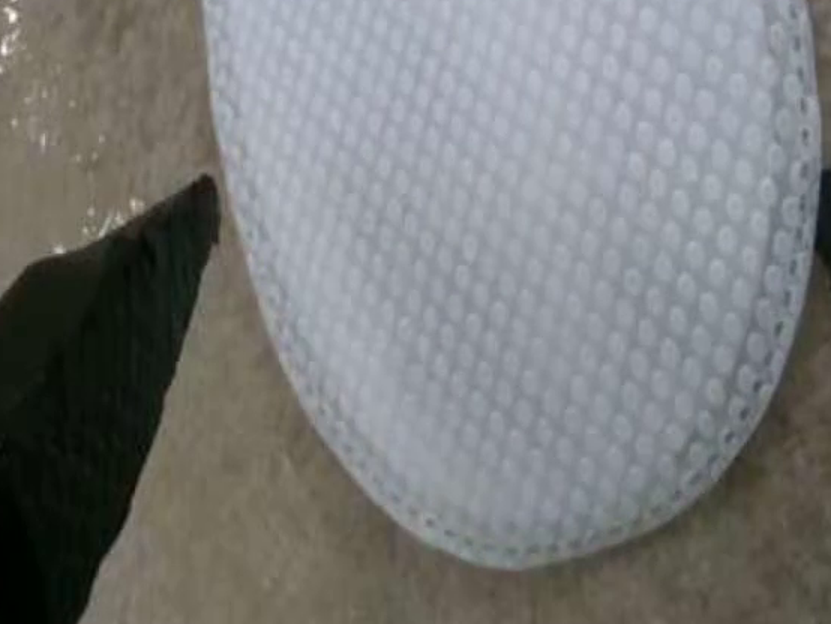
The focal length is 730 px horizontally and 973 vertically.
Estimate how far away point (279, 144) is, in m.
0.15
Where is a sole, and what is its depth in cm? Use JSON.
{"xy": [504, 84], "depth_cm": 13.5}
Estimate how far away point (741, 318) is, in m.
0.12
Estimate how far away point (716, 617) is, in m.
0.12
